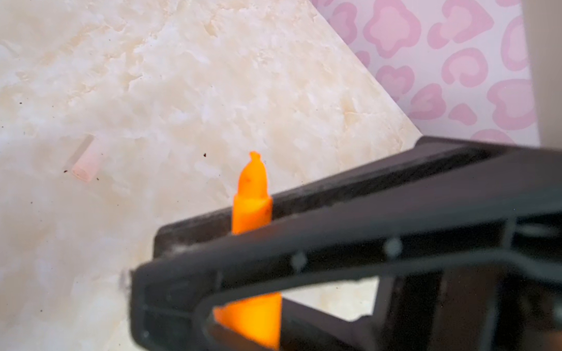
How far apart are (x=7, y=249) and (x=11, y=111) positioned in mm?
103

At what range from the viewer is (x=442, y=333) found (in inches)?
2.75

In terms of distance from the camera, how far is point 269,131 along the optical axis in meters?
0.385

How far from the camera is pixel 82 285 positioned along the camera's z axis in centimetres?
21.5

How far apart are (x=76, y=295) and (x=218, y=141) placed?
0.181 metres

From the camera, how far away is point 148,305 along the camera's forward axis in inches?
2.50

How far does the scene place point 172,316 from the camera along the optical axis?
6.4 cm

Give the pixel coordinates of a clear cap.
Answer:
(86,162)

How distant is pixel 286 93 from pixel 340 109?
8.8 cm

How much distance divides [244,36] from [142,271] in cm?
42.4

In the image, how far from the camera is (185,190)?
0.292 metres

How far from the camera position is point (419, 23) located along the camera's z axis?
57.5cm

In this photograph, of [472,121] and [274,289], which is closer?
[274,289]

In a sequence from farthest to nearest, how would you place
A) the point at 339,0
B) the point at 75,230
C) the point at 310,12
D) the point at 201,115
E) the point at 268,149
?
the point at 339,0 → the point at 310,12 → the point at 268,149 → the point at 201,115 → the point at 75,230

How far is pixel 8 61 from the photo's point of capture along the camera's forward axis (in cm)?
25.9

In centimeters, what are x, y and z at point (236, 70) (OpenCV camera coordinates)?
(-5.5, -11.3, 40.5)

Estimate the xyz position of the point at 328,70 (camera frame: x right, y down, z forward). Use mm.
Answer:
(64, -139, 516)

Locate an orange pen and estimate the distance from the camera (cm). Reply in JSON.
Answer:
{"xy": [252, 199], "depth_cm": 7.1}

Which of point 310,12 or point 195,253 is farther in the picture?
point 310,12
